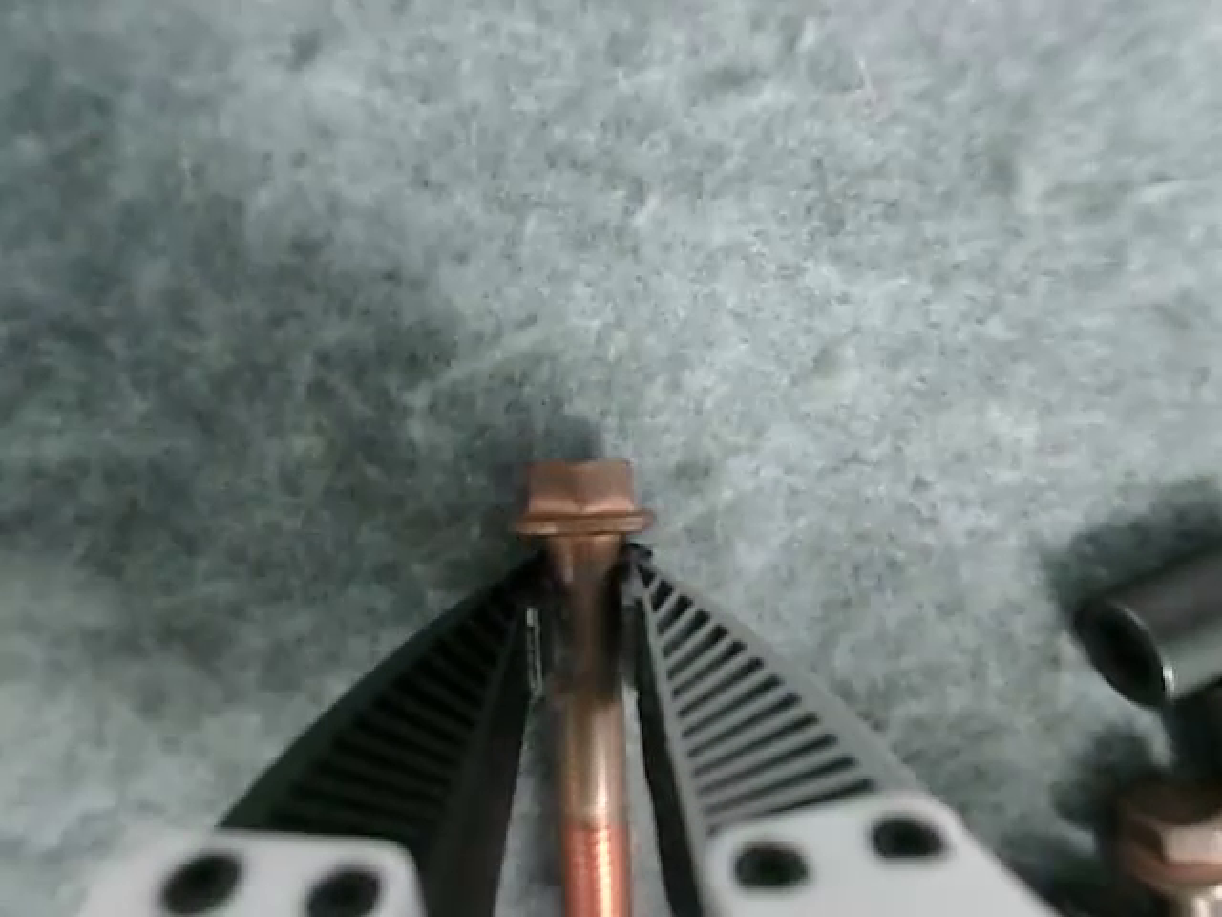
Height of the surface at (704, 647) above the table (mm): 21
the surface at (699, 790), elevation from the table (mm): 43
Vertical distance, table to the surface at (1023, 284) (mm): 0
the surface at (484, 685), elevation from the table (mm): 19
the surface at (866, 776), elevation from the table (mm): 46
